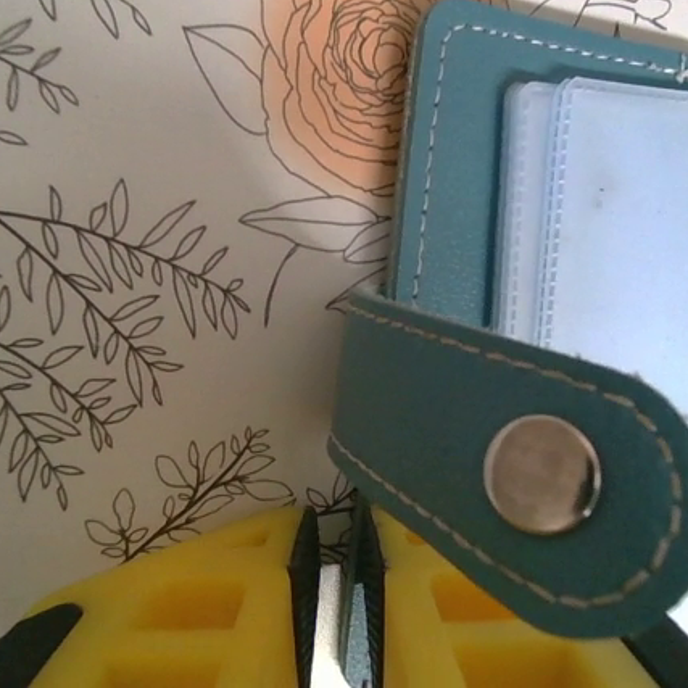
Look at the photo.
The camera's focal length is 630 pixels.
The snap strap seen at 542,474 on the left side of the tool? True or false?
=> false
